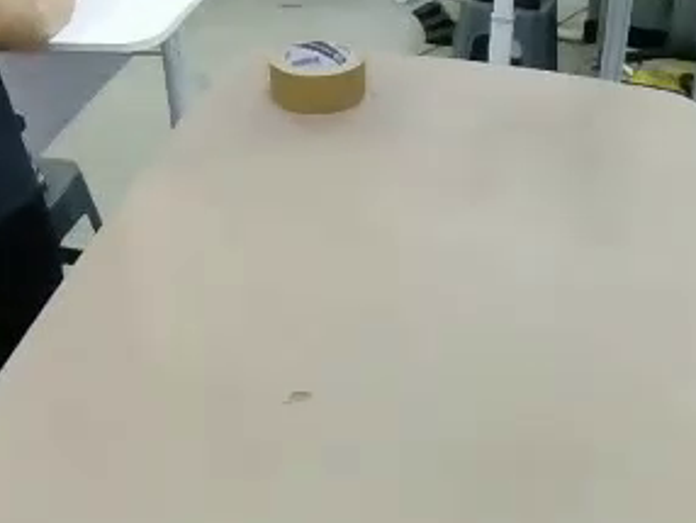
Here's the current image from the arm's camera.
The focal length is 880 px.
Operator: Are the camera and the point at (130, 62) separated by more than 500 cm? (Y/N)
Robot: N
Operator: What depth does the camera see the tan table at (429, 412) at in centimeters? Round it. Digits only.
Robot: 63
Operator: What's the as-the-crow-flies distance from the tan table at (429, 412) to the point at (400, 135) in centimeters? Round it. Digits only.
Robot: 39
Operator: How far are the point at (232, 25) and the point at (687, 322) from each other in centimeters? Round it. Digits only.
Robot: 303
Operator: How far back from the lens is the point at (400, 135) in centimeters? Round it. Digits only.
Robot: 94
Operator: How far is the point at (658, 285) from where the picture was taken in centimeters? Round it. Digits only.
Robot: 75
Operator: Please determine how far apart the point at (105, 385) and the point at (130, 62) are. (in centimeters) Round it. Digits only.
Robot: 271
